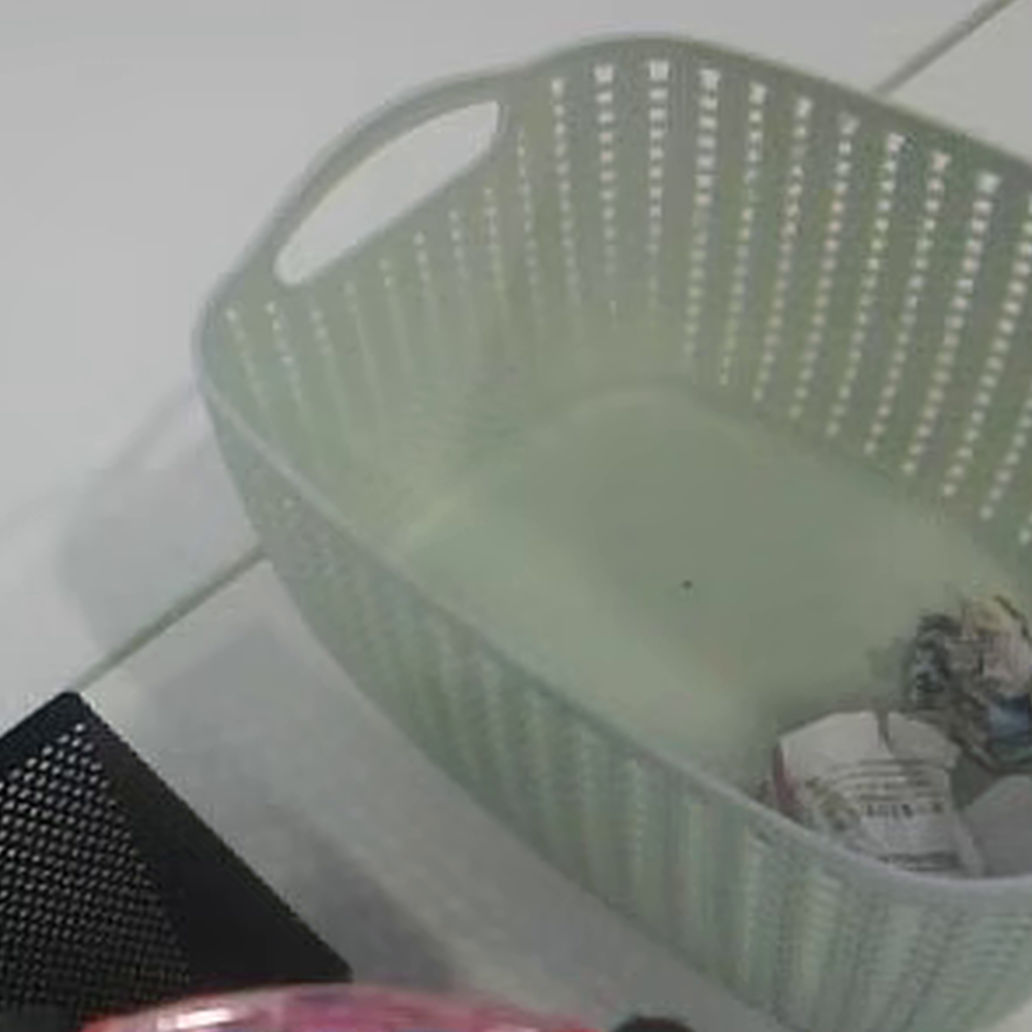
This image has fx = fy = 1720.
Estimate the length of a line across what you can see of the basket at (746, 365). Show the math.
True size ≈ 16.8 cm
Edges: (510, 825), (1019, 161)
Size in pixels = √((1019 - 510)² + (825 - 161)²) = 837 px
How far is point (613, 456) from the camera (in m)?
0.435
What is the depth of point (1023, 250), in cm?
35.8
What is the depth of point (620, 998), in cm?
35.0
